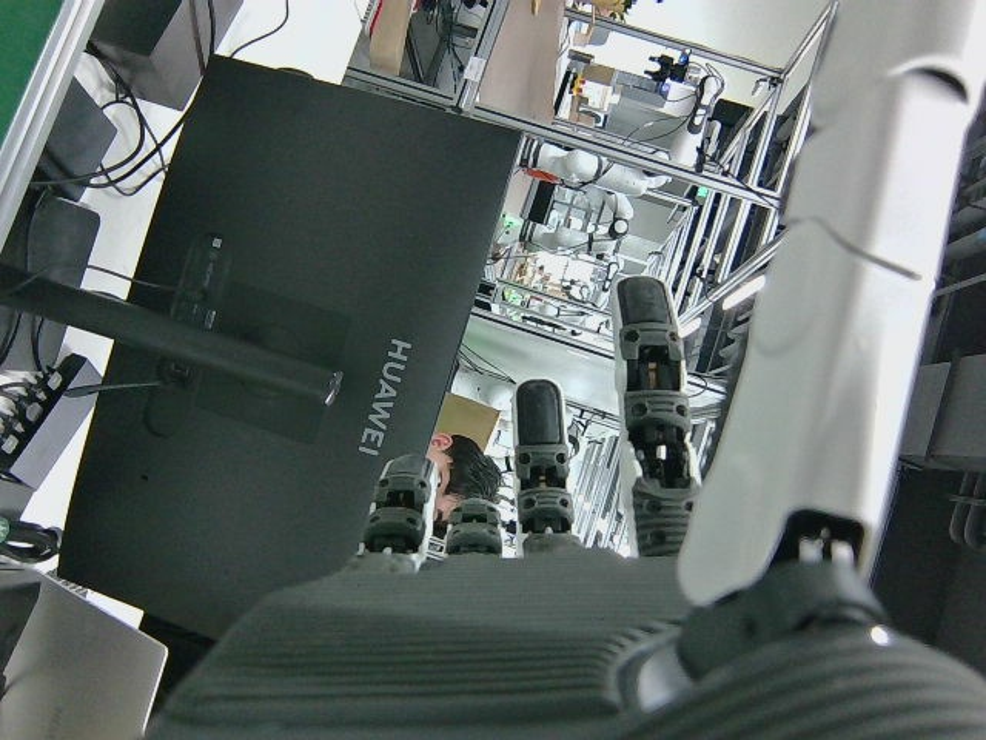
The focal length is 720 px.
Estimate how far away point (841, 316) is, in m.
0.076
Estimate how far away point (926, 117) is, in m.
0.078
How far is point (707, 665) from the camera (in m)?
0.077
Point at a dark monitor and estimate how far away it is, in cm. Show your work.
Position in the image: (350, 201)
Opposite edges: (199, 630), (364, 93)
Apparent size = √((364 − 199)² + (630 − 93)²) = 562 px
Real size ≈ 51.2 cm
Depth = focal length × real size ÷ apparent size = 720 × 51.2 ÷ 562 = 65.6 cm
